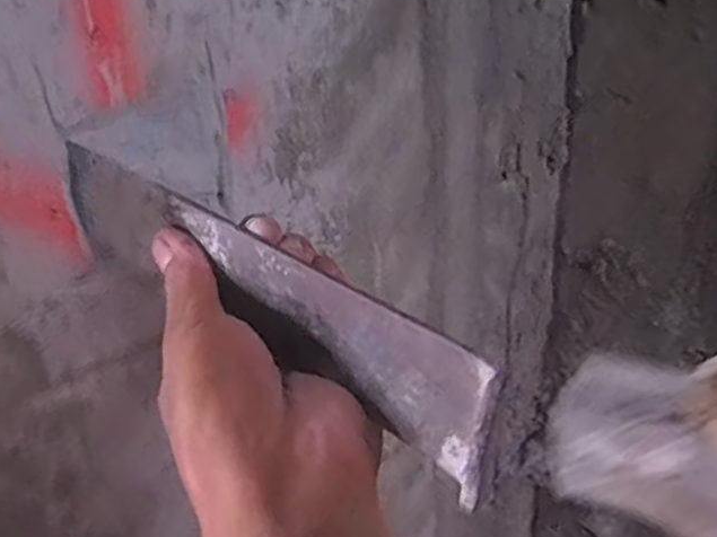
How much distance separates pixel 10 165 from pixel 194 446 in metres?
0.176

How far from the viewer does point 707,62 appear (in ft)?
1.673

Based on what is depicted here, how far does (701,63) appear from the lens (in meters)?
0.513

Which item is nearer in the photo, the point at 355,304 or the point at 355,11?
the point at 355,304

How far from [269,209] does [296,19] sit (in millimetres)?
107

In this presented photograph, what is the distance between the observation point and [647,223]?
0.588 metres

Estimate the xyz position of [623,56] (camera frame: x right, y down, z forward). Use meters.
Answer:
(0.184, -0.148, 0.552)

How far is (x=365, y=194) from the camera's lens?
496 mm

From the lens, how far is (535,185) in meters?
0.616

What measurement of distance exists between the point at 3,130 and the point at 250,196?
0.147 meters

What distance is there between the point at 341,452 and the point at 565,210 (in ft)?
1.462

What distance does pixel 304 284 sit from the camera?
0.862 ft

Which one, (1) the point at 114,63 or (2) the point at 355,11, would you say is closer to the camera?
(1) the point at 114,63

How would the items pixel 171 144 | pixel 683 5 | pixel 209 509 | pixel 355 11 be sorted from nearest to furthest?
pixel 209 509, pixel 171 144, pixel 355 11, pixel 683 5

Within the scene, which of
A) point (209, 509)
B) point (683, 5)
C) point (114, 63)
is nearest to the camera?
point (209, 509)

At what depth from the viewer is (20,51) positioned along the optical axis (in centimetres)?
31.9

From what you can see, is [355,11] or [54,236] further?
[355,11]

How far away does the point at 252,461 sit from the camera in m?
0.233

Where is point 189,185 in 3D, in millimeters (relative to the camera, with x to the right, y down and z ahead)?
(-96, -46, 408)

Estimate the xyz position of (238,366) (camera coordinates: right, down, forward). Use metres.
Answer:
(-0.042, 0.034, 0.250)

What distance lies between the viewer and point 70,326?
0.374 meters

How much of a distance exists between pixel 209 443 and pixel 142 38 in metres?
0.216

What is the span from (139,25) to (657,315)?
0.451 m
